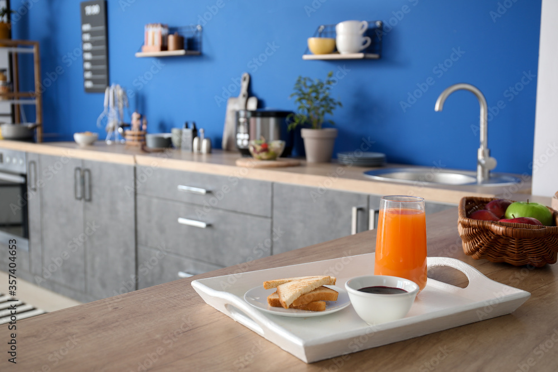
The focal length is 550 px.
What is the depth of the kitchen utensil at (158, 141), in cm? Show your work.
Endpoints: (146, 141), (171, 140)
True size ≈ 15.4 cm
Size in pixels = √((171 − 146)² + (141 − 140)²) = 25 px
Depth = focal length × true size ÷ size in pixels = 550 × 15.4 ÷ 25 = 338.8 cm
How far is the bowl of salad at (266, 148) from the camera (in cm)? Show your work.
Endpoints: (248, 146), (283, 151)
True size ≈ 17.8 cm
Size in pixels = √((283 − 248)² + (151 − 146)²) = 35 px
Depth = focal length × true size ÷ size in pixels = 550 × 17.8 ÷ 35 = 279.7 cm
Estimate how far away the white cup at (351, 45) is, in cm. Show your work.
Endpoints: (336, 43), (371, 43)
True size ≈ 17.2 cm
Size in pixels = 371 − 336 = 35 px
Depth = focal length × true size ÷ size in pixels = 550 × 17.2 ÷ 35 = 270.3 cm
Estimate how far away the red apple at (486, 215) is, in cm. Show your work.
Endpoints: (470, 215), (499, 218)
True size ≈ 6.6 cm
Size in pixels = √((499 − 470)² + (218 − 215)²) = 29 px
Depth = focal length × true size ÷ size in pixels = 550 × 6.6 ÷ 29 = 125.2 cm
